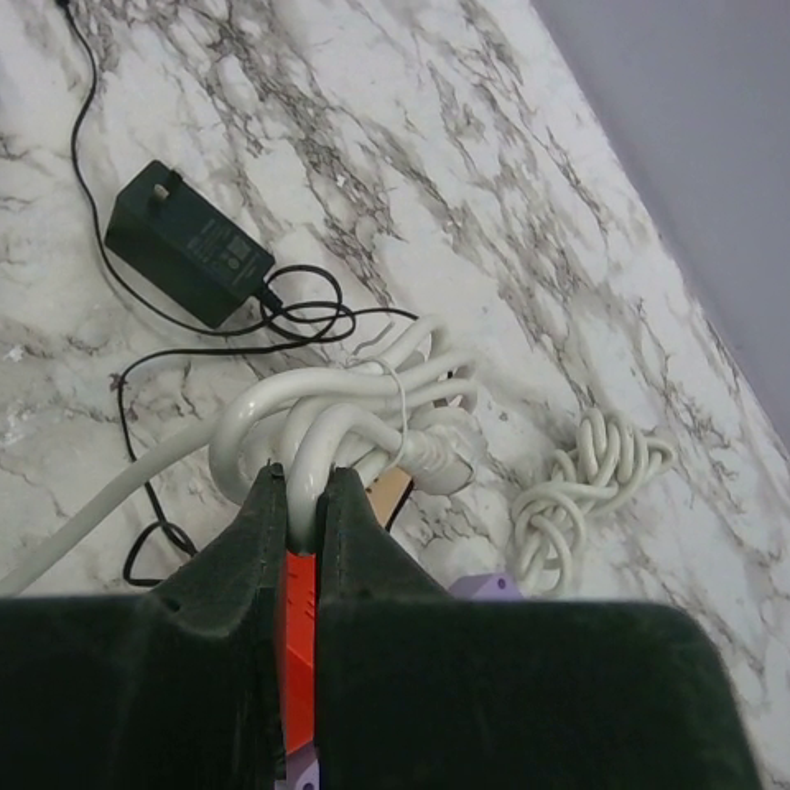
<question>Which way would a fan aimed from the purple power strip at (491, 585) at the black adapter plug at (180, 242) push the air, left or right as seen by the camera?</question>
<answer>left</answer>
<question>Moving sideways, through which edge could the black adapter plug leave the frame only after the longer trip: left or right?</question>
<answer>right</answer>
